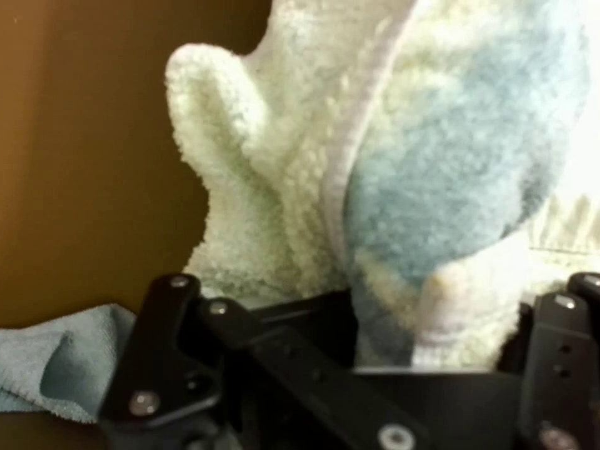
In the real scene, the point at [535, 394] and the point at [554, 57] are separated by 73 millimetres, point to point.
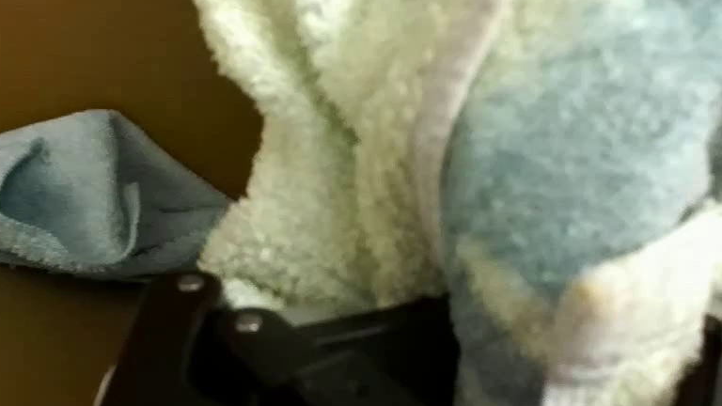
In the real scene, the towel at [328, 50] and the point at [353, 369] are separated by 66 millimetres, point to point.
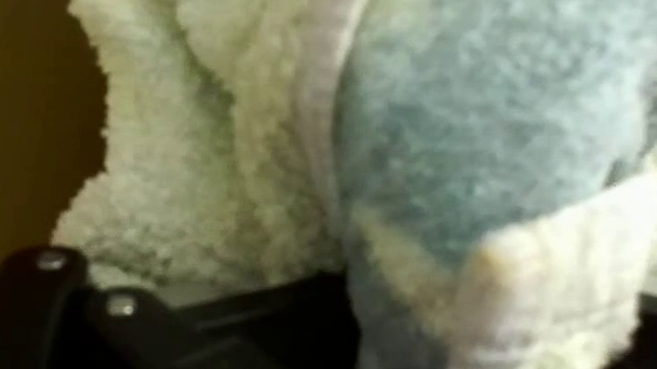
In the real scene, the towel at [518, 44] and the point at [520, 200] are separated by 21 millimetres, point to point.
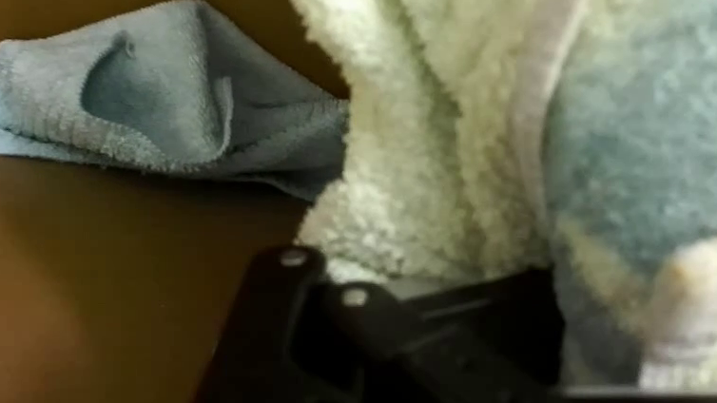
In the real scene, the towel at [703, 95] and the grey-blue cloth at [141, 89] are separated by 301 millimetres, point to point.
